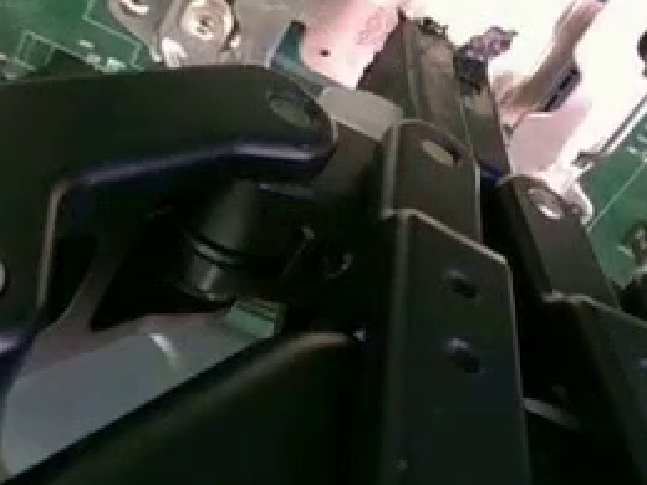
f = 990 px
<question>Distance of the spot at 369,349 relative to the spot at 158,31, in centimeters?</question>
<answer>10.7</answer>
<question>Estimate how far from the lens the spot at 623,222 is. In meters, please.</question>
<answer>0.200</answer>
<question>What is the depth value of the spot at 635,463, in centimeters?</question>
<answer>8.3</answer>
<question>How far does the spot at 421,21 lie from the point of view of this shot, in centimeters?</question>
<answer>16.3</answer>
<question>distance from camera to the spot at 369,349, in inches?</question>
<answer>3.4</answer>
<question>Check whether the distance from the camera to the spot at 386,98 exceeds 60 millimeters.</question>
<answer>yes</answer>
